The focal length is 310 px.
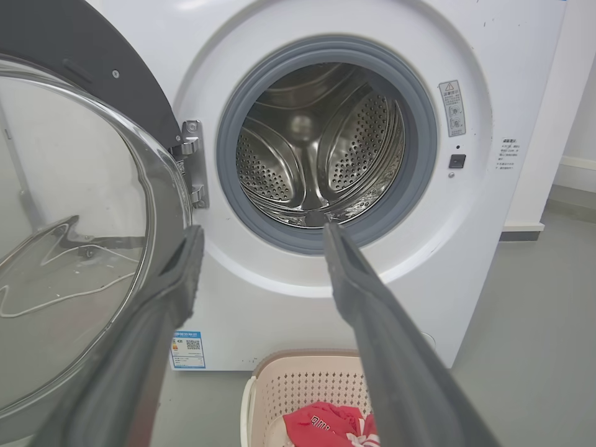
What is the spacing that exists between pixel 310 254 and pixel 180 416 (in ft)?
1.367

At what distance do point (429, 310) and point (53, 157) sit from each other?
631mm

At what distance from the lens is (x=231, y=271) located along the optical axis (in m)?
0.540

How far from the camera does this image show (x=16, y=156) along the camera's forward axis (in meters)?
0.212

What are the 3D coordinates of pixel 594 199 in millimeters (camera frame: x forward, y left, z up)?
(1540, -1429, 116)

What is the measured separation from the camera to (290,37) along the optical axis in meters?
0.405

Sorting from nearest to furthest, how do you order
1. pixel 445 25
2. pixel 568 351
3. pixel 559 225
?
pixel 445 25
pixel 568 351
pixel 559 225

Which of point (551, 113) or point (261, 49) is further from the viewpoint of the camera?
point (551, 113)

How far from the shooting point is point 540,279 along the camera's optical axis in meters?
1.043

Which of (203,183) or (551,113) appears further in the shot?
(551,113)

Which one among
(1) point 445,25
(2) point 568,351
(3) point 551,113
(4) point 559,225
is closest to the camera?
(1) point 445,25

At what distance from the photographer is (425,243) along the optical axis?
1.833ft

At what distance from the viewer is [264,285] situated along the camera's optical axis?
0.561 m

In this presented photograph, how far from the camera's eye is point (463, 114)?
468 millimetres

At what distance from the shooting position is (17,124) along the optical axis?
20.5cm

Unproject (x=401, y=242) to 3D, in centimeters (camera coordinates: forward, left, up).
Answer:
(55.8, -18.0, -3.4)

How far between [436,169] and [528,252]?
946 mm

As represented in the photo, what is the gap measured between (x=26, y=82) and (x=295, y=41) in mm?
321

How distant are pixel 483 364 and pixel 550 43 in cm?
66.4

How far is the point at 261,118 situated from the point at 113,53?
539mm

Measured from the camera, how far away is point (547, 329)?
2.774 ft

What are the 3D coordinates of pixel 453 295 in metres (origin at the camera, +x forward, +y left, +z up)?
(0.598, -0.289, -0.136)
